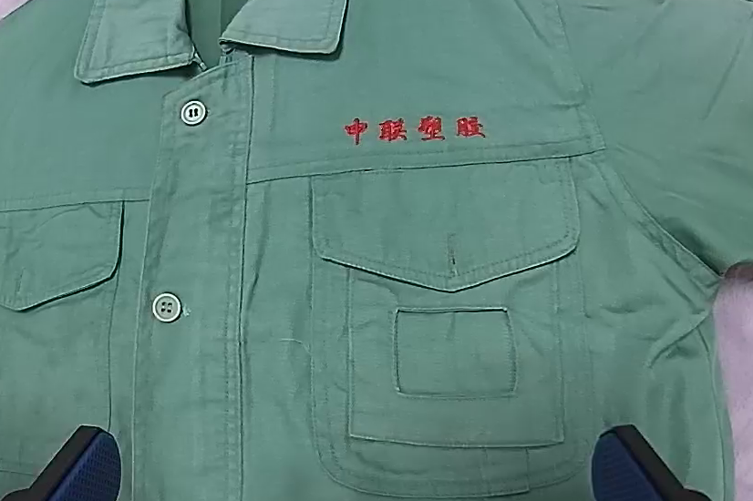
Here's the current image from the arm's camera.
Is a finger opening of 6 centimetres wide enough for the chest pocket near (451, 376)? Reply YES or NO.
NO

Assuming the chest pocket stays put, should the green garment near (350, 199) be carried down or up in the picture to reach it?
down

